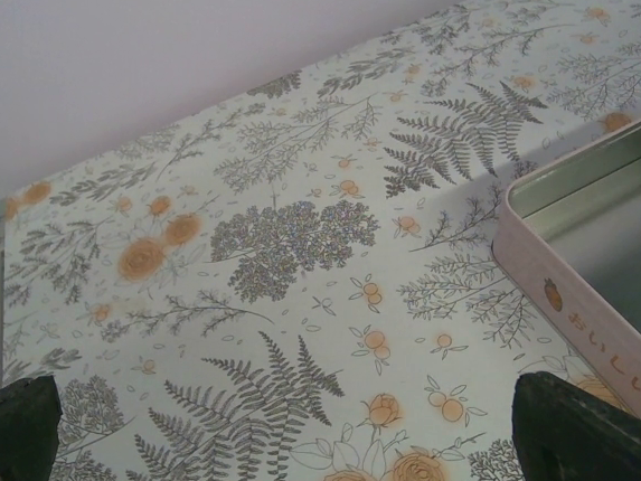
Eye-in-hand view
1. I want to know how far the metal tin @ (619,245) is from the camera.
Looking through the camera, the metal tin @ (619,245) is about 311 millimetres away.
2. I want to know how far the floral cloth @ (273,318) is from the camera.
Looking through the camera, the floral cloth @ (273,318) is about 335 millimetres away.
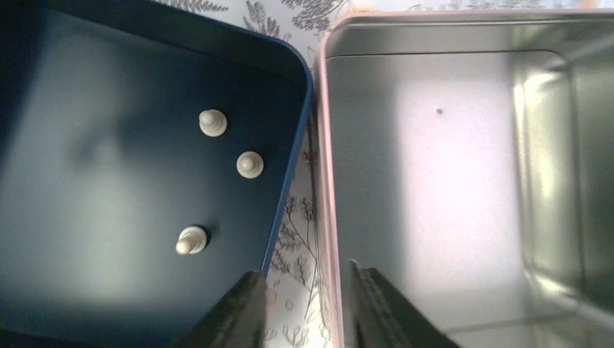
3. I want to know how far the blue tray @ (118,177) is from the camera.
Looking through the camera, the blue tray @ (118,177) is about 181 millimetres away.
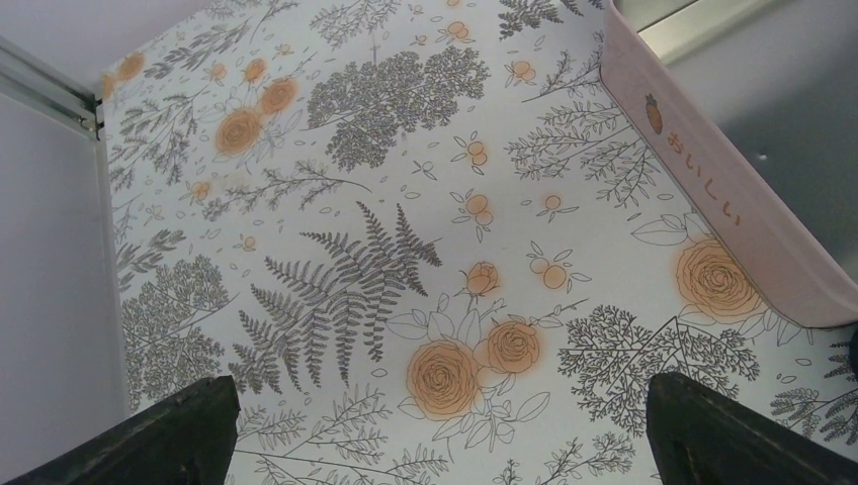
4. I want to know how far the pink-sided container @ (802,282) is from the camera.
Looking through the camera, the pink-sided container @ (802,282) is about 167 millimetres away.
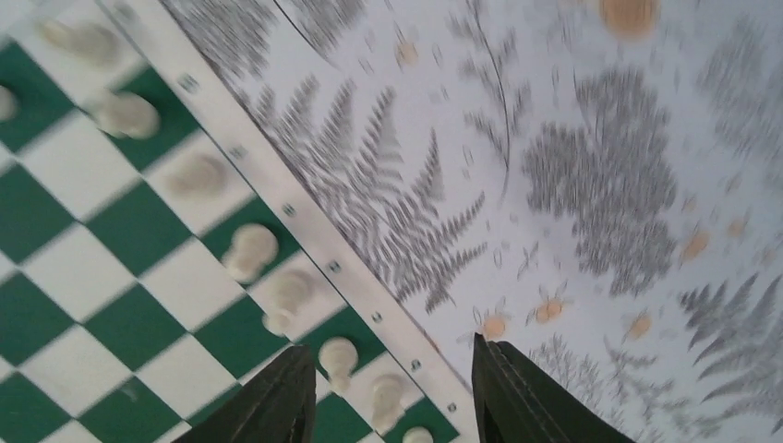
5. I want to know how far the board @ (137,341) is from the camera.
Looking through the camera, the board @ (137,341) is about 201 millimetres away.
